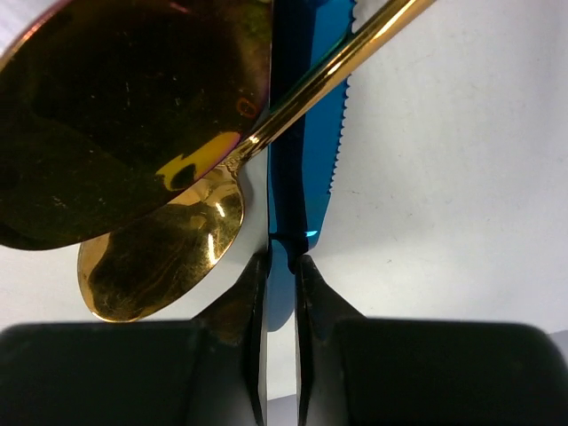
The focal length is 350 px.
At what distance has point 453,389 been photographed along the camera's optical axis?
1.17 inches

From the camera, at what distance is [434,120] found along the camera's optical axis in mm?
92

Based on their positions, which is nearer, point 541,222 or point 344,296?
point 541,222

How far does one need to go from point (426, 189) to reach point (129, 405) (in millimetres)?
111

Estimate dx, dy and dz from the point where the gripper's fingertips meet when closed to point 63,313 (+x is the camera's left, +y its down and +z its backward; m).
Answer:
(0.103, 0.028, -0.015)

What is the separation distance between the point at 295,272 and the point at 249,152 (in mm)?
68

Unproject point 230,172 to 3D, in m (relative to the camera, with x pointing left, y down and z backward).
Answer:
(0.013, -0.010, -0.093)

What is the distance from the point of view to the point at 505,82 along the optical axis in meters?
0.08

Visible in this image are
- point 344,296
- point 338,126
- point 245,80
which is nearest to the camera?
point 245,80

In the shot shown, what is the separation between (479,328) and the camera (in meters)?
0.03

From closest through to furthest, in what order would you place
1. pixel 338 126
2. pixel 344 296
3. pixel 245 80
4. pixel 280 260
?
1. pixel 245 80
2. pixel 338 126
3. pixel 280 260
4. pixel 344 296

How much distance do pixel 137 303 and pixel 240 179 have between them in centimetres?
5.3

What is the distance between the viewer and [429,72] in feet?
0.26

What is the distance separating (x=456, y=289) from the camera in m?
0.21

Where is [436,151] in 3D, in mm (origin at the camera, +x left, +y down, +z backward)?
(-46, -18, -103)

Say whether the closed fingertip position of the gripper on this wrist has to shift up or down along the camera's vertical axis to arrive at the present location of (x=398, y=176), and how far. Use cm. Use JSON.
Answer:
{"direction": "up", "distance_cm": 3.2}

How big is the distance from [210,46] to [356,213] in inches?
3.23

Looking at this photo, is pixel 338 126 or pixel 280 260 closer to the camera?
pixel 338 126

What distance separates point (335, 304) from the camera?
87mm

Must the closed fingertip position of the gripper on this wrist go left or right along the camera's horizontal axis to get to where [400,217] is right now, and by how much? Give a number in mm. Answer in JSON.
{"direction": "right", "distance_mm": 45}

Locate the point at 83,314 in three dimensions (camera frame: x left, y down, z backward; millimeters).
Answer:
(96, 50, -168)

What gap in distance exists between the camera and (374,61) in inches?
2.96

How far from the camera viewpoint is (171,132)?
0.07m

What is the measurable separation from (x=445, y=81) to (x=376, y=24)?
0.03 meters

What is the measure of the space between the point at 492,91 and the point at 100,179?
9.3 centimetres

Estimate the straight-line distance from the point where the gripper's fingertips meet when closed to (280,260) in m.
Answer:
0.01
